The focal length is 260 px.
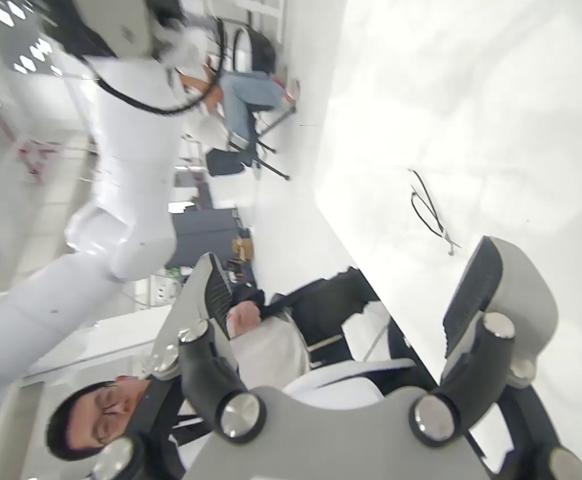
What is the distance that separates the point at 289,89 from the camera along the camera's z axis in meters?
2.400

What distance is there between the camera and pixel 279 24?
7.692 feet

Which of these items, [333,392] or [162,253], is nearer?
[333,392]

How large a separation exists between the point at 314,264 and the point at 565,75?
225.2cm

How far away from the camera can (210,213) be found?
4.941 metres

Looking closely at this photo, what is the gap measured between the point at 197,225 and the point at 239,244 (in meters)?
0.777

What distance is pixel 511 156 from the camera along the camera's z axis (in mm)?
171

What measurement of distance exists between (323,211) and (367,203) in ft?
0.510

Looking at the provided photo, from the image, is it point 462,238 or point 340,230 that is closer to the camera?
point 462,238

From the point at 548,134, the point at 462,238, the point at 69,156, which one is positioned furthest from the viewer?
the point at 69,156

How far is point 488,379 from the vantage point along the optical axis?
0.056 m

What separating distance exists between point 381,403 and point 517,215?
20.6cm

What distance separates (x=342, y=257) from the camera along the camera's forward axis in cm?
182.9

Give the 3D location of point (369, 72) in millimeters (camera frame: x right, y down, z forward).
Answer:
(107, -226, 323)

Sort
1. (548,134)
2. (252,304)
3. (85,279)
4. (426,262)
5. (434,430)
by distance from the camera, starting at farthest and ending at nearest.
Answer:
(252,304), (85,279), (426,262), (548,134), (434,430)

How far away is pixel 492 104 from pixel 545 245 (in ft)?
0.401

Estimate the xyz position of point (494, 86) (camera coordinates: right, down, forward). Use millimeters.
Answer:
(167, -126, 177)

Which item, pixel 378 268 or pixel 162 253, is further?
pixel 162 253

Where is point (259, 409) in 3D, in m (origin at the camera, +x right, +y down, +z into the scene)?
(-0.006, 0.039, 0.061)

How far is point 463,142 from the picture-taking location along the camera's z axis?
20.9 cm

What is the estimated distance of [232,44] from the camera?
278.5cm

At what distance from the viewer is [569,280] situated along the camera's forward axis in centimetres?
14.6

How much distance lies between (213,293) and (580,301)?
23.5 cm
